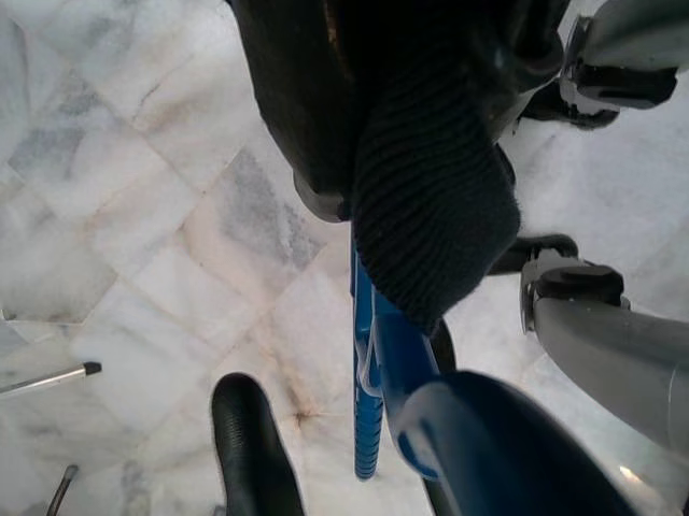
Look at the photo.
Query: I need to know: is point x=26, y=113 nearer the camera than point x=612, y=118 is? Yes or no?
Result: No
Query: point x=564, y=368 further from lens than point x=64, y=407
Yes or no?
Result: No
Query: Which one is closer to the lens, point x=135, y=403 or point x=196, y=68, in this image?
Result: Point x=196, y=68
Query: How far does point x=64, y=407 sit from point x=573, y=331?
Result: 110.5 centimeters
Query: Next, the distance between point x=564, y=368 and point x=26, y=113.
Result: 100.3 centimeters
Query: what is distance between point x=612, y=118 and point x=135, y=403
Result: 108.3 centimeters
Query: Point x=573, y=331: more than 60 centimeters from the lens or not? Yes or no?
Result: No
